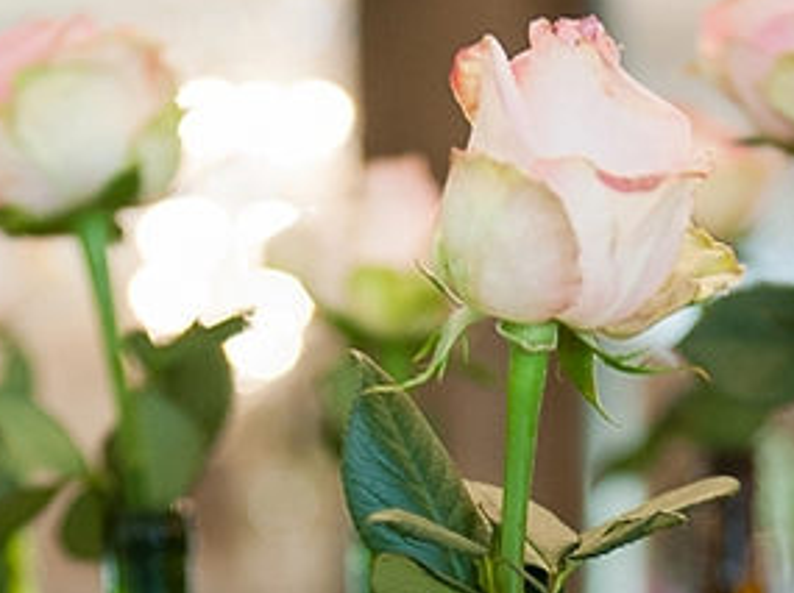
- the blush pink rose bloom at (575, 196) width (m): 0.062
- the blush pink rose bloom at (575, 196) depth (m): 0.899
